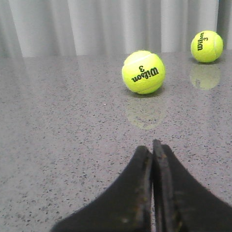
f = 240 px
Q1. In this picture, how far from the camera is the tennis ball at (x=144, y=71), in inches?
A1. 14.0 in

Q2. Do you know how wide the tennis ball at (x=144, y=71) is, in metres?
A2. 0.067 m

